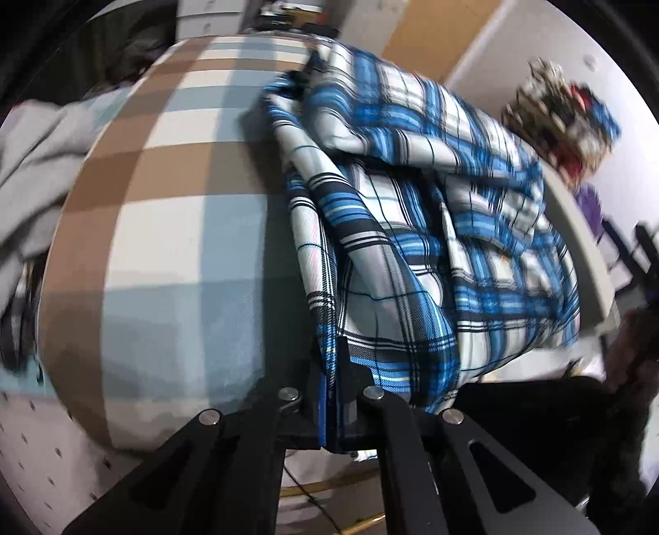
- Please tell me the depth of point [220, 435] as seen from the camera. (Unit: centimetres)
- 6.2 cm
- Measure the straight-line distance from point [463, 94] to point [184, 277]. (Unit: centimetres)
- 229.5 cm
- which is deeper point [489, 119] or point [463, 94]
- point [463, 94]
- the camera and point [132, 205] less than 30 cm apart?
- yep
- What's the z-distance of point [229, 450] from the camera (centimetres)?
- 6.3 cm
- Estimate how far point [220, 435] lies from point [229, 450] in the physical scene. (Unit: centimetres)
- 0.7 cm
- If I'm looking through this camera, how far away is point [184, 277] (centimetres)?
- 13.6 cm
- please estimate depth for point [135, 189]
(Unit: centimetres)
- 13.9 cm
